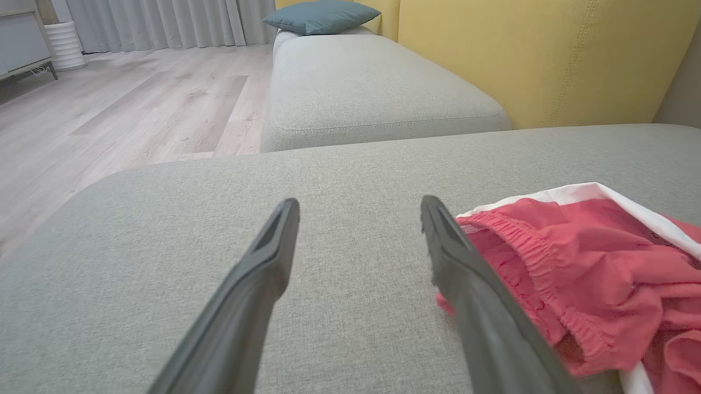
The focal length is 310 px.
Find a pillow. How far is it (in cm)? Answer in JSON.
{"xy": [323, 16], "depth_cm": 156.1}
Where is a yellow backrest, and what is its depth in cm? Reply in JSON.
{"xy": [556, 19], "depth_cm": 60.0}
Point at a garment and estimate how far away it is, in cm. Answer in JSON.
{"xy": [627, 303], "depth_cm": 17.1}
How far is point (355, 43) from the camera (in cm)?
125.9
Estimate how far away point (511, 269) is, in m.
0.199
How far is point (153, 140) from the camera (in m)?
1.347
